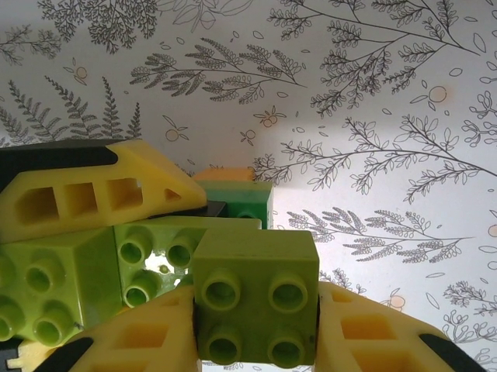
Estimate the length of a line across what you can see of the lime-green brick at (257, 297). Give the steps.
Actual span: about 3.1 cm
Opposite edges: (195, 296), (317, 299)
Span in the image = sqrt((317 - 195)^2 + (299 - 296)^2) = 122 px
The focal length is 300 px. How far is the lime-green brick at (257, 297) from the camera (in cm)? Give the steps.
Distance = focal length * actual span / span in the image = 300 * 3.1 / 122 = 7.6 cm
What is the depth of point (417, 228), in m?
0.187
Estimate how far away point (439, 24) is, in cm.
16.0
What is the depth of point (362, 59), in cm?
17.0
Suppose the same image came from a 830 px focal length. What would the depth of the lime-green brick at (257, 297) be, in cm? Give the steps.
Distance = focal length * actual span / span in the image = 830 * 3.1 / 122 = 21.1 cm
